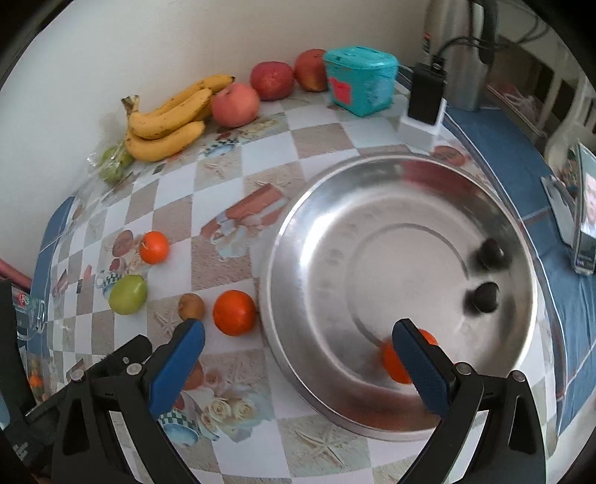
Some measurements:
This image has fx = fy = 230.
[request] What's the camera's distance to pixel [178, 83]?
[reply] It's 30 cm away.
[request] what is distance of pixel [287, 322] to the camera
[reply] Depth: 16 cm.
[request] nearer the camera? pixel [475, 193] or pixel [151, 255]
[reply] Pixel [475, 193], I think.
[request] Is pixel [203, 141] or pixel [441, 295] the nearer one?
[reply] Pretty sure it's pixel [441, 295].
